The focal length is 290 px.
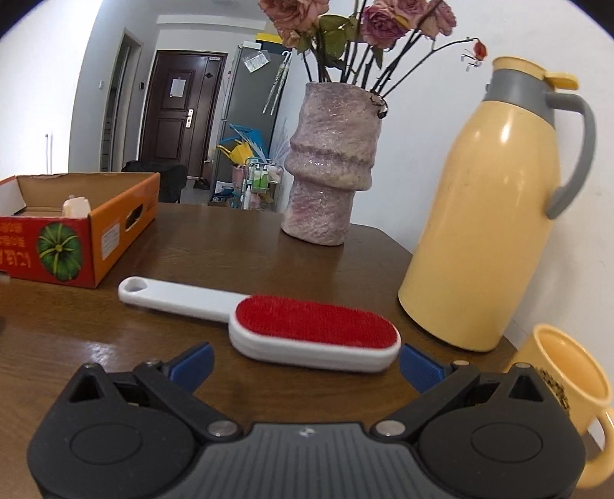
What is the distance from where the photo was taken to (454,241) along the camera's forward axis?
0.794ft

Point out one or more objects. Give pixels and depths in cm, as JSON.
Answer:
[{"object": "red-and-white lint brush", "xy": [307, 330], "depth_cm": 19.6}, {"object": "orange cardboard box", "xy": [115, 230], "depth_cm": 24.0}]

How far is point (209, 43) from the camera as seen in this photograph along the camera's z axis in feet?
10.050

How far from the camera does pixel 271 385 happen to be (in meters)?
0.178

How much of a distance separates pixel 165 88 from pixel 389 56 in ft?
13.944

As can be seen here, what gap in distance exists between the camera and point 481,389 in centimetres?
7.5

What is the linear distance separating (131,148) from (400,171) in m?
4.280

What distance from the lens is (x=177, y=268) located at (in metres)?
0.281

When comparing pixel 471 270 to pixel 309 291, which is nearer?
pixel 471 270

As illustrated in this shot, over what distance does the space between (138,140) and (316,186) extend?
4589 mm

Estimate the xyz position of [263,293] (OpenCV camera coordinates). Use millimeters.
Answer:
(-44, 16, 278)

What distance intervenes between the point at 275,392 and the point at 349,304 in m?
0.145

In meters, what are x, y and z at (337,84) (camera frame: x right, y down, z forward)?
(0.037, -0.254, 0.314)

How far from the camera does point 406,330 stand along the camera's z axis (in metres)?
0.273

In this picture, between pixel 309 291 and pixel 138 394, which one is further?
pixel 309 291

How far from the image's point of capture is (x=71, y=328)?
0.162 meters

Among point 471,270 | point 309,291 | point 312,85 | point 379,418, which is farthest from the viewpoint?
point 312,85

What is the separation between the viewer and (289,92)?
2098 millimetres
